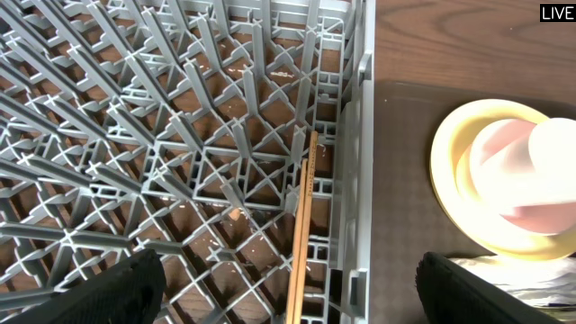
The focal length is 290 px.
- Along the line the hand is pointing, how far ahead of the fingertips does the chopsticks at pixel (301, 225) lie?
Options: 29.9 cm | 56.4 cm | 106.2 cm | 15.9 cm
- 15.9 cm
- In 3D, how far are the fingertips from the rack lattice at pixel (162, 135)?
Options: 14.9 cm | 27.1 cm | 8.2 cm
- 27.1 cm
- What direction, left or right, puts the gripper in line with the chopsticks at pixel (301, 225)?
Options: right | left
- right
